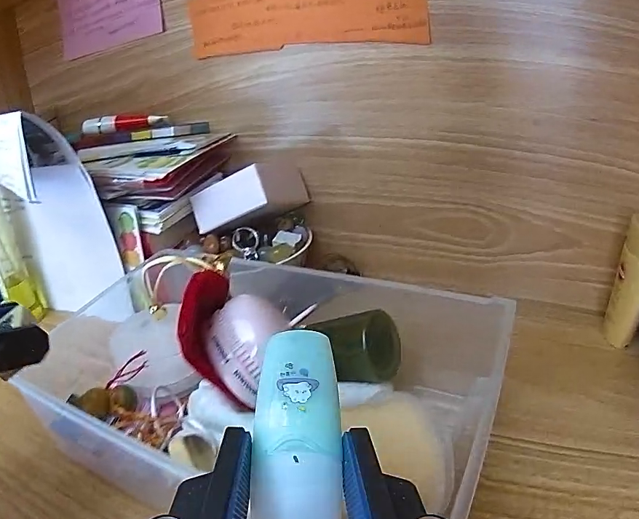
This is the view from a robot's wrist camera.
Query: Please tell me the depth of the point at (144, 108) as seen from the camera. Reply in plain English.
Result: Seen from the camera, the point at (144, 108) lies at a depth of 42.2 cm.
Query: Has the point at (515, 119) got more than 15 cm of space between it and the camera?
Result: yes
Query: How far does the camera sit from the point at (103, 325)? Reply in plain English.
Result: Along the camera's viewing axis, the point at (103, 325) is 28.4 cm out.
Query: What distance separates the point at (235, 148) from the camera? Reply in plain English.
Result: The camera sees the point at (235, 148) at a depth of 40.8 cm.
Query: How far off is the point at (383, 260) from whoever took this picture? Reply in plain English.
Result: Measured from the camera, the point at (383, 260) is 40.2 cm away.
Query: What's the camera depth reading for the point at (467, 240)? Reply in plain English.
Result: From the lens, the point at (467, 240) is about 36.5 cm away.
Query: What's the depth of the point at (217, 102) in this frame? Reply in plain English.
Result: Looking through the camera, the point at (217, 102) is about 39.3 cm away.
